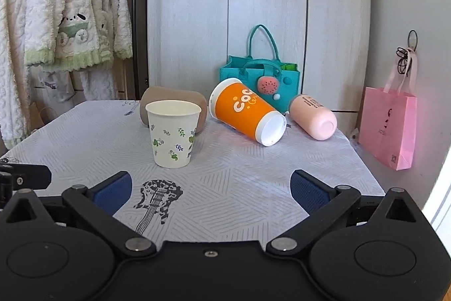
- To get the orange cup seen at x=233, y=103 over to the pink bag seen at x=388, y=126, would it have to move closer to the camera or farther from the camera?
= farther
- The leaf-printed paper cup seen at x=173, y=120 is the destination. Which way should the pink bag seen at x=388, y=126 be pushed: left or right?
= left
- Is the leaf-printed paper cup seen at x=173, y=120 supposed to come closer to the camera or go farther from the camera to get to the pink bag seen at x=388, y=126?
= farther
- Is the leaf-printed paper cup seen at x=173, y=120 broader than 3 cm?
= Yep
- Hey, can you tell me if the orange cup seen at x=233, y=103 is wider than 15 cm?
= Nope
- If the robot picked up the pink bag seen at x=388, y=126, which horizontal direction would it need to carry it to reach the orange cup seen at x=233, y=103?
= left
